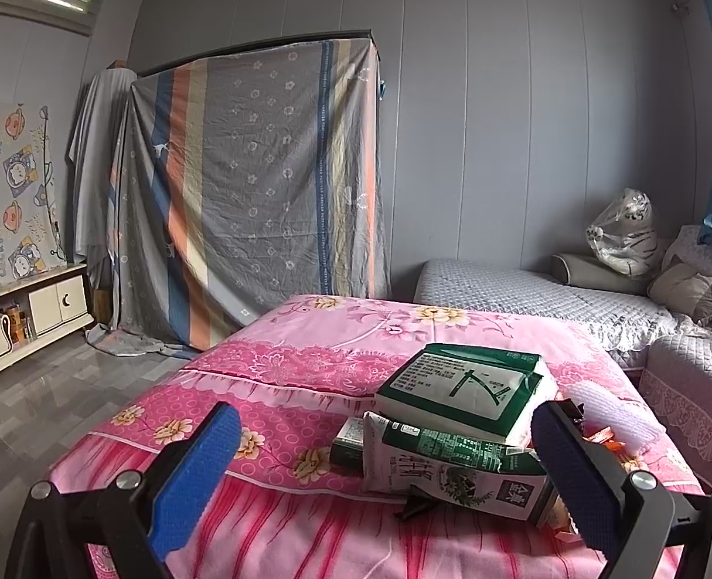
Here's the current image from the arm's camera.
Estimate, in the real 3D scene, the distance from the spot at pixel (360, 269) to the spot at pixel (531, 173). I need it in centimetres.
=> 119.1 centimetres.
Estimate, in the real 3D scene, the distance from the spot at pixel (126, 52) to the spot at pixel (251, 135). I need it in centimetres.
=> 197.5 centimetres.
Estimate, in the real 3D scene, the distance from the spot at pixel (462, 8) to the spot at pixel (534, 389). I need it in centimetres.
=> 238.3 centimetres.
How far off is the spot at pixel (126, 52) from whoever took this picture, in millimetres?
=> 2076 millimetres.
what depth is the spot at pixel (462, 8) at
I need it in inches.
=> 66.4 inches.
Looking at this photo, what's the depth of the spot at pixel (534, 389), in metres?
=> 0.288 metres.
